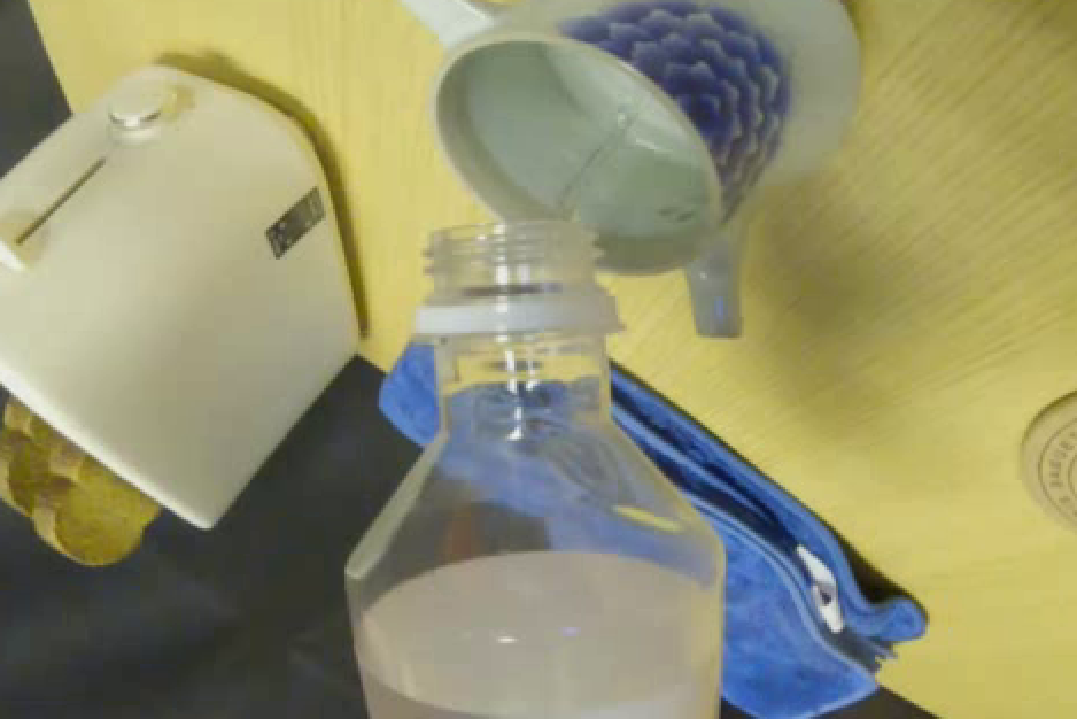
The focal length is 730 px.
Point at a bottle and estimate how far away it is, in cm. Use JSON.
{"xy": [538, 566], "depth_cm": 9.7}
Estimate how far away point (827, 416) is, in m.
0.283
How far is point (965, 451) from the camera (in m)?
0.250
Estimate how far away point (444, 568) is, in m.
0.099
